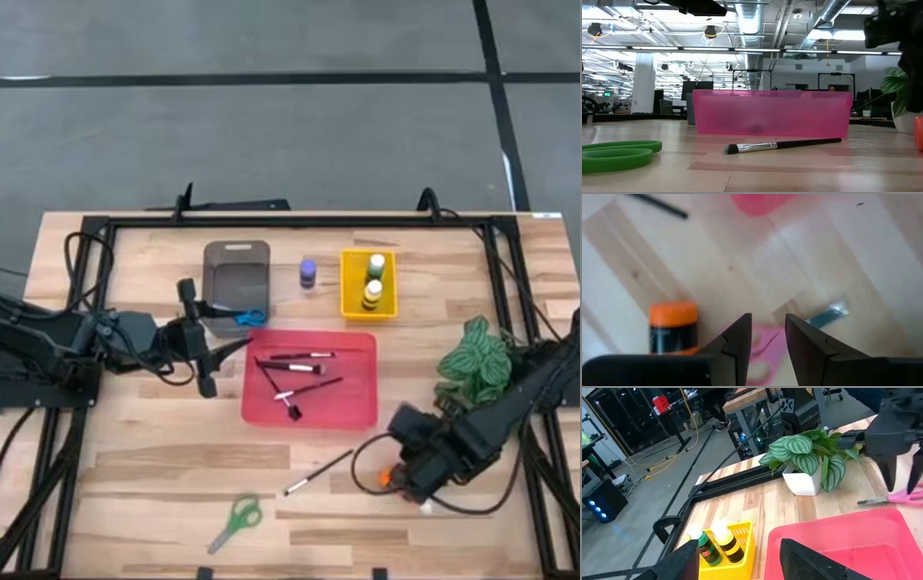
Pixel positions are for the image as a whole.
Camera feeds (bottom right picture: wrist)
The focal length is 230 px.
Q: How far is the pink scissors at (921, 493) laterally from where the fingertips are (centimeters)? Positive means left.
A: -33.2
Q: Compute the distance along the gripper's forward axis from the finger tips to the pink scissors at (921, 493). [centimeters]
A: 28.7
